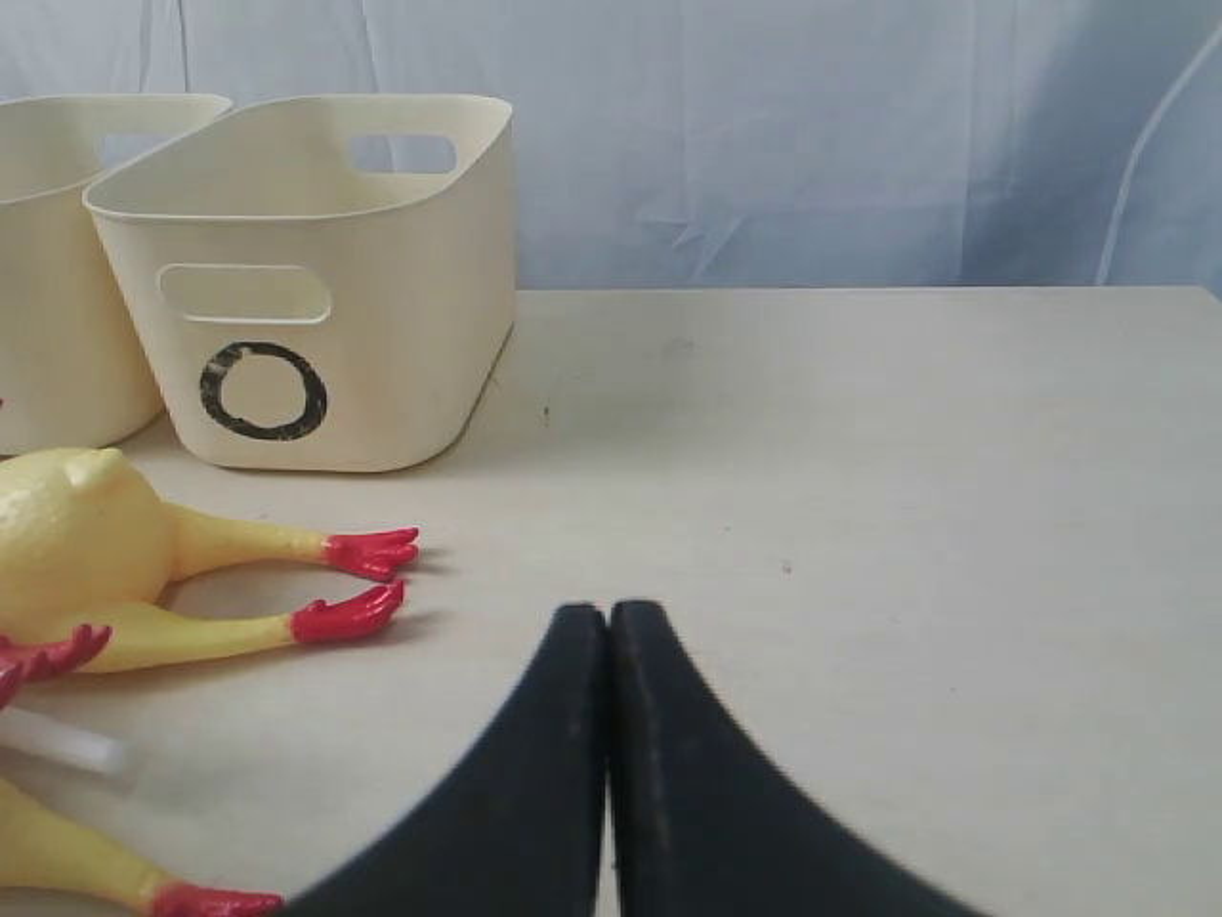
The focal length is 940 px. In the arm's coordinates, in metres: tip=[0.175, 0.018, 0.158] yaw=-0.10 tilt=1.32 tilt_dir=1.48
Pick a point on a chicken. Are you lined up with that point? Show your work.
Chicken: at (77, 526)
Spot straight below the gripper: below the image
Error right in the image ≈ -0.200 m
Error up in the image ≈ 0.194 m
Image right, in the arm's axes = (cos(yaw), sin(yaw)) = (cos(-0.10), sin(-0.10)) = (0.995, -0.100)
Image up, in the arm's axes = (-sin(yaw), cos(yaw)) = (0.100, 0.995)
Move = error right × image right + error up × image up = -0.200 × (0.995, -0.100) + 0.194 × (0.100, 0.995) = (-0.180, 0.213) m
New position = tip + move = (0.175, 0.018) + (-0.180, 0.213) = (-0.005, 0.231) m
Length of the move = √((-0.180)² + 0.213²) = 0.279 m
Lined up (within 0.02 m)? 0.279 ≥ 0.02, so no
